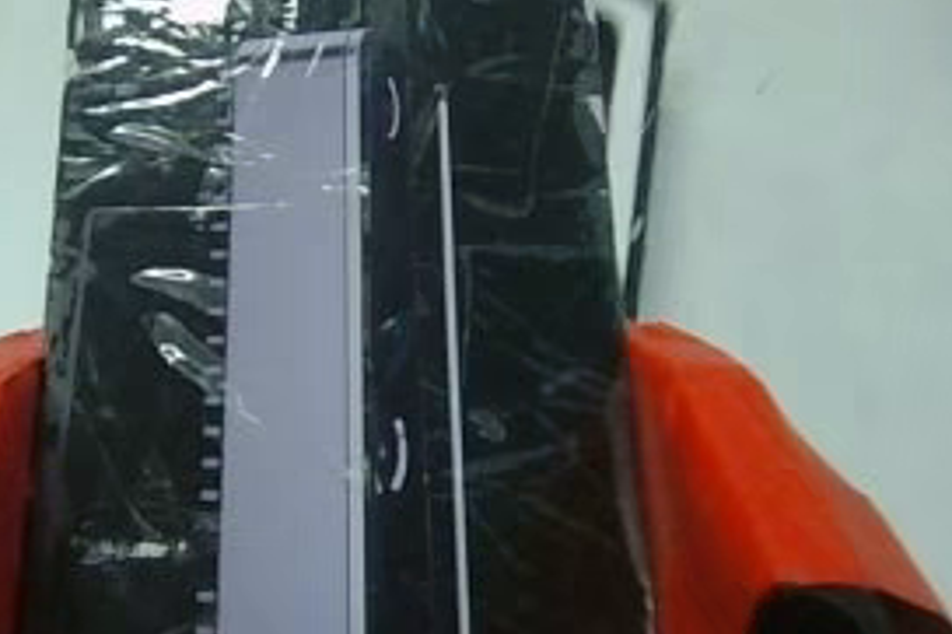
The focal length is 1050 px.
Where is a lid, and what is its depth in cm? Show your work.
Pixel: (334, 380)
Edges: (50, 338), (619, 372)
Size in pixels = √((619 − 50)² + (372 − 338)²) = 570 px
Physical size ≈ 6.1 cm
Depth = focal length × physical size ÷ size in pixels = 1050 × 6.1 ÷ 570 = 11.2 cm
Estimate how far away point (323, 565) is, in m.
0.10
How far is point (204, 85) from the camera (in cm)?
12.5
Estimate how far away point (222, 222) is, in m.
0.12
